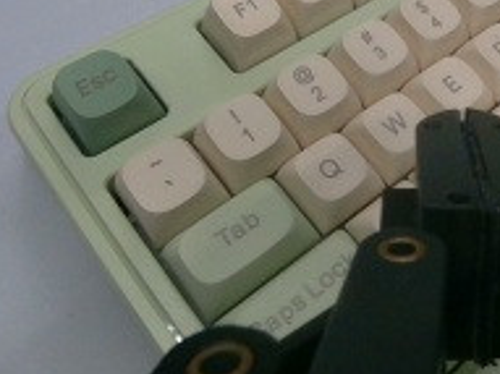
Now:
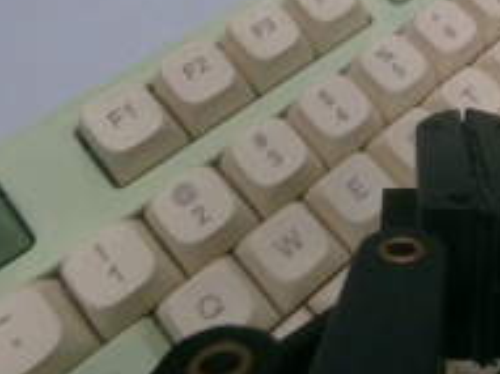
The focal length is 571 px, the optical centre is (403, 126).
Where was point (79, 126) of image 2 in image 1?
[204, 18]
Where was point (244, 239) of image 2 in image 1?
[354, 118]
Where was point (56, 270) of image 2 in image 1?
[191, 133]
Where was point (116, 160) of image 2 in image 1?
[240, 46]
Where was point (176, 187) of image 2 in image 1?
[296, 68]
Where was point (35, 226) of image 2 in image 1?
[167, 98]
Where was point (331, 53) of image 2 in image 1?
out of view
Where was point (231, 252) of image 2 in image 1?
[340, 131]
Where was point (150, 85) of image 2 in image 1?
out of view
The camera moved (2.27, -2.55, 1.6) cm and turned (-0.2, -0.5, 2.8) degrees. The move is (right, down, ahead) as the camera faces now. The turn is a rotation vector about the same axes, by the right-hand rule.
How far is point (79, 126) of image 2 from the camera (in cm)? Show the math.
Same point in image 1: (204, 18)
Lens distortion: small
Corrected for the turn = (204, 18) rotated by (0.2, 0.5, -2.8) degrees = (204, 26)
Parallax in x = 204 - 79 = 125 px
Pixels from centre = 204 - 403 = -199 px
Depth = (focal length × move right - pixels from centre × move ahead) / parallax = (571 × 2.27 - (-199) × 1.6) / 125 = (1296.17 - (-318.4)) / 125 = 1614.57 / 125 = 12.9 cm
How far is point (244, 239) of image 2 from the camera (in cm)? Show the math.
Same point in image 1: (354, 118)
Lens distortion: small
Corrected for the turn = (354, 118) rotated by (0.2, 0.5, -2.8) degrees = (359, 118)
Parallax in y = 118 - 239 = -121 px
Pixels from centre = 118 - 126 = -8 px
Depth = (focal length × move down - pixels from centre × move ahead) / parallax = (571 × (-2.55) - (-8) × 1.6) / (-121) = (-1456.05 - (-12.8)) / (-121) = -1443.25 / (-121) = 11.9 cm
